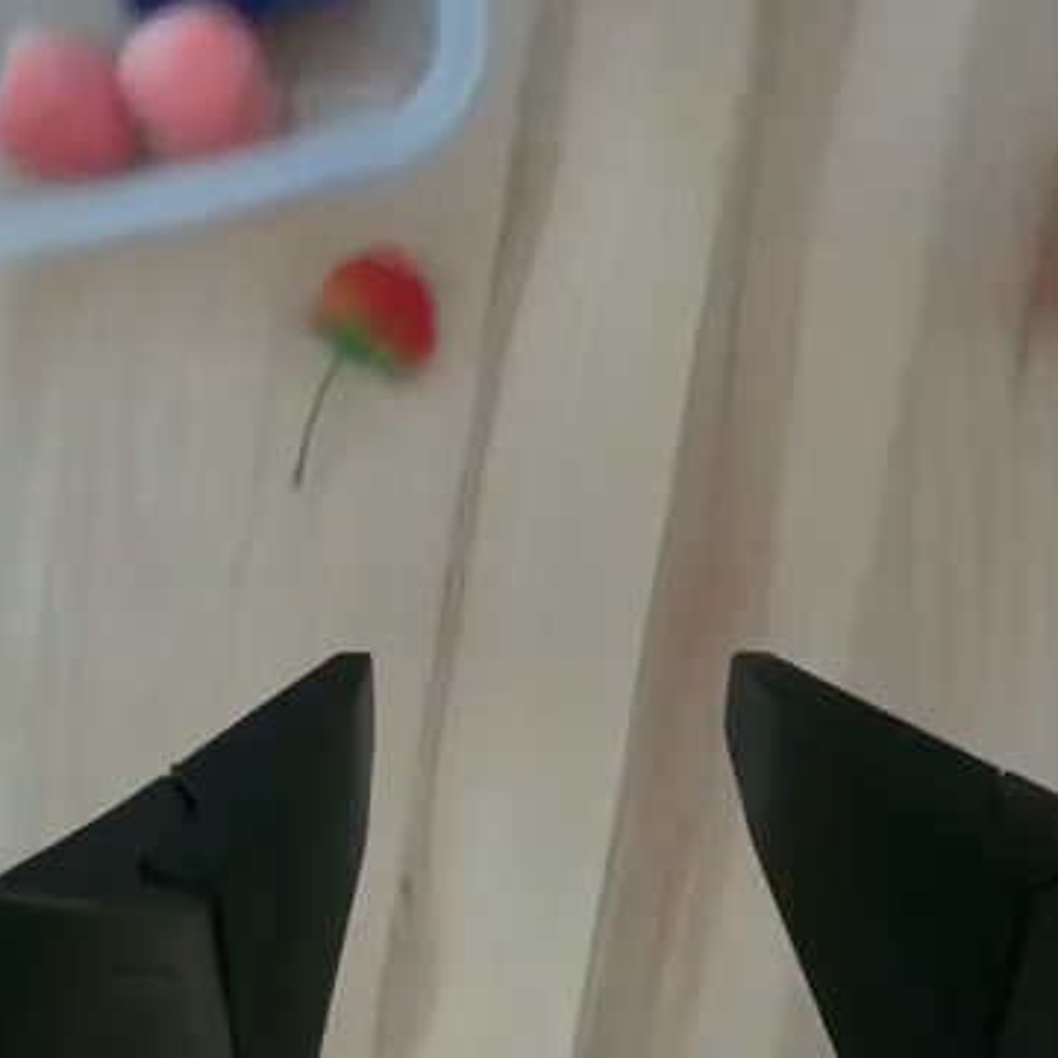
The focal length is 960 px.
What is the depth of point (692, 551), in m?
0.215
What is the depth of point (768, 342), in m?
0.212
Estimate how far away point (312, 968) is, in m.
0.081
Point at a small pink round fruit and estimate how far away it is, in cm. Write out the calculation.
Position in the image: (192, 72)
Endpoints: (130, 104), (263, 56)
Apparent size = √((263 − 130)² + (104 − 56)²) = 141 px
True size ≈ 2.8 cm
Distance from the camera = focal length × true size / apparent size = 960 × 2.8 / 141 = 19.1 cm
